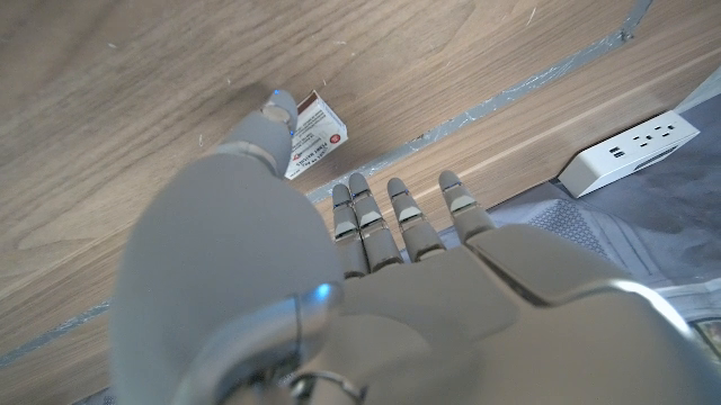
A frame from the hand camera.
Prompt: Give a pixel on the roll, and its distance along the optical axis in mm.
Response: No roll in view.

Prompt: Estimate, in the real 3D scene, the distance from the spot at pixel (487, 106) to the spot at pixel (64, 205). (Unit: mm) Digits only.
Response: 316

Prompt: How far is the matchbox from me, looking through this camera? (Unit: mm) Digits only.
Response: 162

